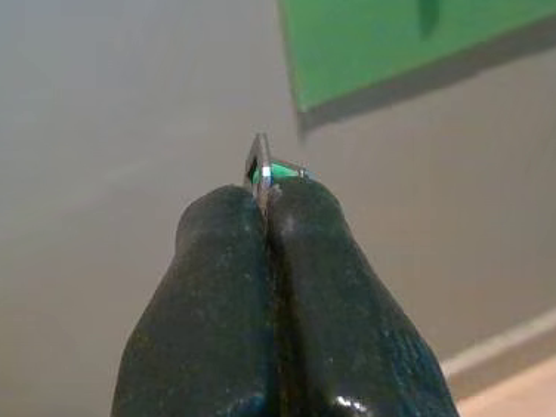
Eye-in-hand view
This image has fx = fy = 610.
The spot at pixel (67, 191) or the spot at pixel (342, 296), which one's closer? The spot at pixel (342, 296).
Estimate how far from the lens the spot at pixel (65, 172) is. 42.1 cm.
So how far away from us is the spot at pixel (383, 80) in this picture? 47.5 cm.
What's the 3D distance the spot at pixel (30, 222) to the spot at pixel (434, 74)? 33.8 cm.
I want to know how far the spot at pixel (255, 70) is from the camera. 42.2 cm.
